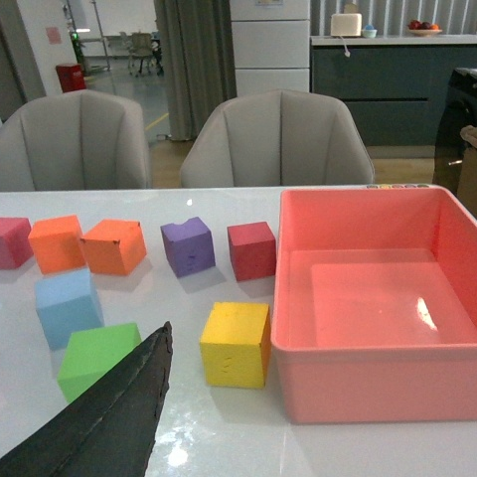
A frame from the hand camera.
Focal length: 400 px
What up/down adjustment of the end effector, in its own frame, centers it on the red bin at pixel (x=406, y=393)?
21.3 cm down.

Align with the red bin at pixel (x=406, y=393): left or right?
Right.

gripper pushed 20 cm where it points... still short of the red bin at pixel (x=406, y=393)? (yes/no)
No.

